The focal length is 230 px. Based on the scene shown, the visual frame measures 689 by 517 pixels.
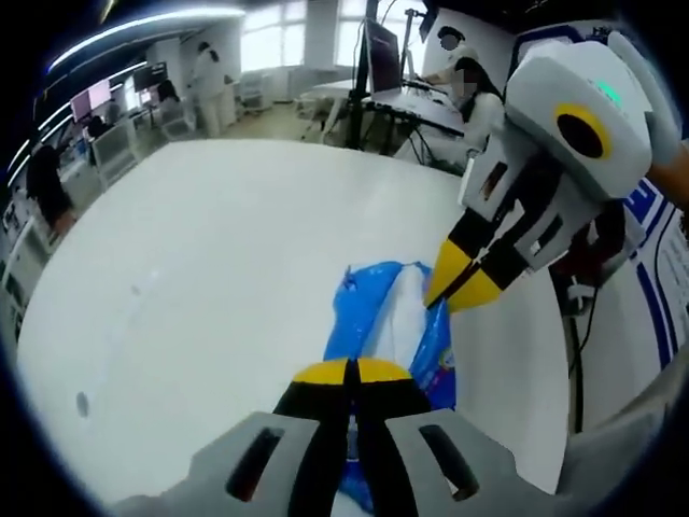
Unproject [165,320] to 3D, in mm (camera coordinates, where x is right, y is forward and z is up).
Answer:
(-214, 186, -73)

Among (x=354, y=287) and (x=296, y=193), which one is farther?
(x=296, y=193)

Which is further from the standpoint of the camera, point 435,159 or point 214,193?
point 435,159

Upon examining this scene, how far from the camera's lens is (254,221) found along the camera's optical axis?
30.2 cm

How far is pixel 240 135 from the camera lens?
2559 millimetres

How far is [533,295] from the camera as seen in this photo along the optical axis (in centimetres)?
25.2

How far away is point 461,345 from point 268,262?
0.769 ft

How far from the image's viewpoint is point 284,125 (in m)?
2.793

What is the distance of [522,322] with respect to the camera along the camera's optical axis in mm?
223

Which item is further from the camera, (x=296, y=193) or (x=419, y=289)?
(x=296, y=193)

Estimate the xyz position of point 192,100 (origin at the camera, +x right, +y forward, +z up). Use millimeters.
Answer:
(-1901, 1690, 1844)

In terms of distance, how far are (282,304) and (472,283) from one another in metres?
0.178

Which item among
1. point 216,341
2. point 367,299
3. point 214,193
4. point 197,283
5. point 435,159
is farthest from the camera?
point 435,159

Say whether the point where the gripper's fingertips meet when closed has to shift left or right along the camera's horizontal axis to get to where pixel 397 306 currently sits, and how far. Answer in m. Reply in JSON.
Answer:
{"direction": "right", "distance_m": 0.031}

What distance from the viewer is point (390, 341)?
0.130 meters

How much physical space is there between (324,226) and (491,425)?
12.29 inches

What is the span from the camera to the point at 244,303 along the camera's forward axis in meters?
0.218

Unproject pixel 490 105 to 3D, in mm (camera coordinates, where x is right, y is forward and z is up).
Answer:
(856, 987, 945)

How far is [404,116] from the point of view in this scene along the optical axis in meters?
0.464

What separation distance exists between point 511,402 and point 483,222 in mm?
201

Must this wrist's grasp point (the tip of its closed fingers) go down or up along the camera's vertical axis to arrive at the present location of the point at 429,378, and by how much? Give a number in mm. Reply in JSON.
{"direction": "down", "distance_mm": 21}

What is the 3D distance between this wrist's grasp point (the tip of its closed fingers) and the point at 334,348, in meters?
0.013

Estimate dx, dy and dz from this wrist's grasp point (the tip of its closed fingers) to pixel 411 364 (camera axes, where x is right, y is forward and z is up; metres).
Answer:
(0.037, -0.004, -0.013)

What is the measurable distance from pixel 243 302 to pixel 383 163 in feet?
1.269

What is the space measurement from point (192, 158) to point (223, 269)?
44.7 cm

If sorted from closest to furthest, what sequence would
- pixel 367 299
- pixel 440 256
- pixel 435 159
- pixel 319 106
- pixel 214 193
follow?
pixel 440 256 → pixel 367 299 → pixel 214 193 → pixel 435 159 → pixel 319 106

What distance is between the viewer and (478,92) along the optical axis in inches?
41.48
